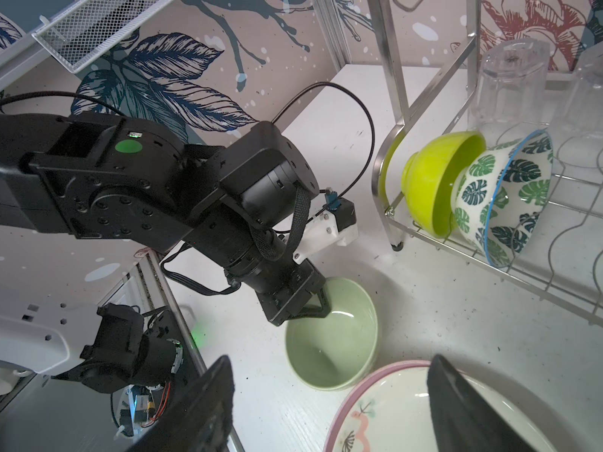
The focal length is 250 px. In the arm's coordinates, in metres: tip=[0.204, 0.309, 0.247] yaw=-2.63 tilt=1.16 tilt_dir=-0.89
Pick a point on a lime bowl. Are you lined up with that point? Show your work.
Lime bowl: pixel (429, 176)
Spot straight below the gripper: (410, 409)
Offset right in the image ≈ 0.068 m
Offset up in the image ≈ 0.166 m
Image right, in the arm's axes = (cos(yaw), sin(yaw)) = (cos(-2.63), sin(-2.63)) = (-0.872, -0.490)
Image up, in the arm's axes = (-sin(yaw), cos(yaw)) = (0.490, -0.872)
Move = offset right × image right + offset up × image up = 0.068 × (-0.872, -0.490) + 0.166 × (0.490, -0.872) = (0.022, -0.178) m
New position = tip + move = (0.204, 0.309) + (0.022, -0.178) = (0.226, 0.131) m
Distance to move = √(0.022² + (-0.178)²) = 0.179 m
Lined up (within 0.02 m)? 0.179 ≥ 0.02, so no
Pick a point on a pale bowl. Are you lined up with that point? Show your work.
Pale bowl: pixel (331, 336)
Spot straight below the gripper: (410, 409)
Offset right in the image ≈ -0.086 m
Offset up in the image ≈ 0.076 m
Image right, in the arm's axes = (cos(yaw), sin(yaw)) = (cos(-2.63), sin(-2.63)) = (-0.872, -0.490)
Image up, in the arm's axes = (-sin(yaw), cos(yaw)) = (0.490, -0.872)
Move = offset right × image right + offset up × image up = -0.086 × (-0.872, -0.490) + 0.076 × (0.490, -0.872) = (0.112, -0.024) m
New position = tip + move = (0.204, 0.309) + (0.112, -0.024) = (0.316, 0.285) m
Distance to move = √(0.112² + (-0.024)²) = 0.115 m
Lined up (within 0.02 m)? 0.115 ≥ 0.02, so no
